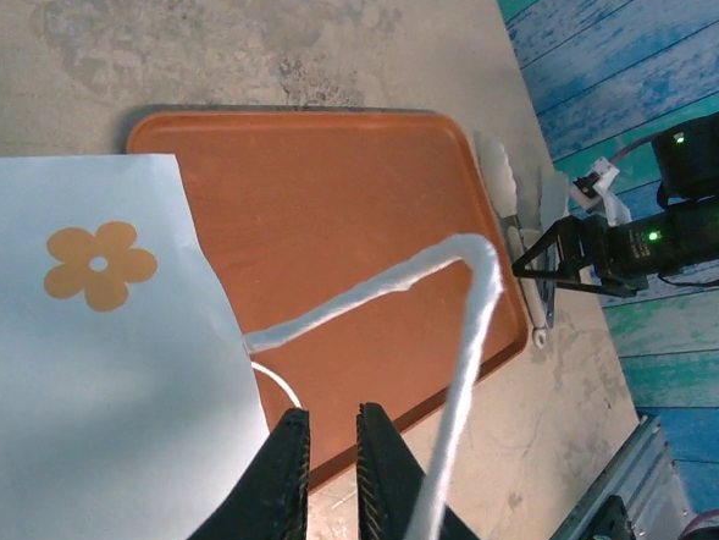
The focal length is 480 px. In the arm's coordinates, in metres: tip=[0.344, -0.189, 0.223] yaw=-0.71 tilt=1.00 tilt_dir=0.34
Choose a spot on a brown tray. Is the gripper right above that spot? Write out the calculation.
Brown tray: at (310, 202)
Going straight down, the gripper lands at: (93, 433)
Error right in the picture ≈ 0.135 m
Error up in the picture ≈ 0.176 m
Picture right, in the arm's axes = (cos(yaw), sin(yaw)) = (cos(-0.71), sin(-0.71)) = (0.758, -0.652)
Picture up, in the arm's axes = (-sin(yaw), cos(yaw)) = (0.652, 0.758)
Move = error right * picture right + error up * picture up = 0.135 * (0.758, -0.652) + 0.176 * (0.652, 0.758) = (0.217, 0.045) m
Goal = tip + move = (0.344, -0.189) + (0.217, 0.045) = (0.561, -0.144) m
Length of the move = sqrt(0.217^2 + 0.045^2) = 0.222 m
Lined up (within 0.02 m)? 0.222 >= 0.02, so no
